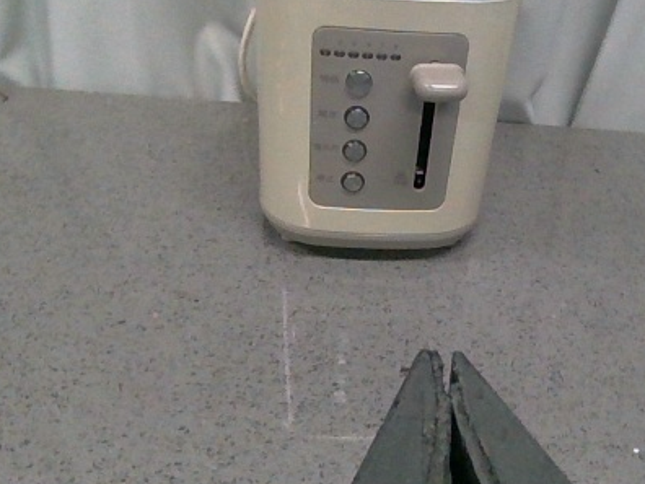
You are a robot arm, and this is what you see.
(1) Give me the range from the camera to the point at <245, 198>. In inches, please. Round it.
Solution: I'd say 20 in.
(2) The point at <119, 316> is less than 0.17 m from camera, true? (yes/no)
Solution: No.
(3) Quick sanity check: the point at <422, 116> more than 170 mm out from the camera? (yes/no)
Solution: Yes.
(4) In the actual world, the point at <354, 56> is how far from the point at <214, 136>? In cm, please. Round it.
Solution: ~27 cm
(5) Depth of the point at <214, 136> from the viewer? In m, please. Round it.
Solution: I'd say 0.61 m.
